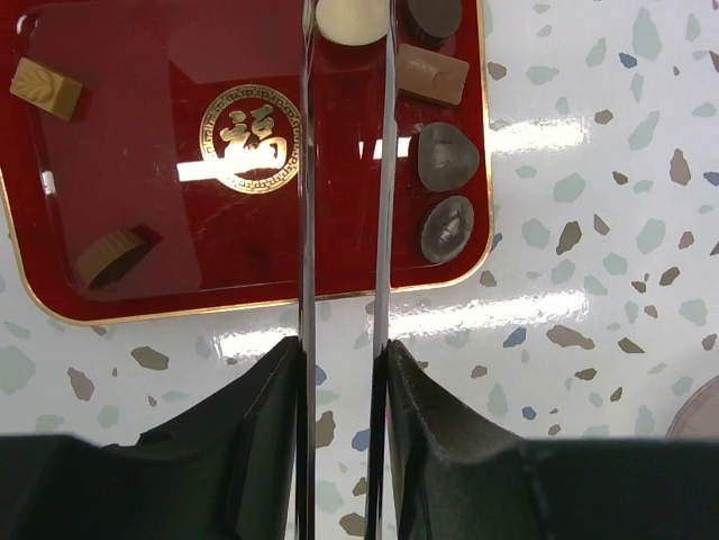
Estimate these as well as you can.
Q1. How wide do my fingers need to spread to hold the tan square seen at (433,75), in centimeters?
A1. ~2 cm

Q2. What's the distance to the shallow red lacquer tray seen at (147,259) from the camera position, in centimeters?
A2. ~24 cm

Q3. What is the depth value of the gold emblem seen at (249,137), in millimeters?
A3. ~229 mm

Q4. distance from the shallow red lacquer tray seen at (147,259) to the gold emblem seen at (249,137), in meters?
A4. ~0.09 m

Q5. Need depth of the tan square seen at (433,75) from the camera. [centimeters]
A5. ~21 cm

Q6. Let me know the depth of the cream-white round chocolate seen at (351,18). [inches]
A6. ~8 in

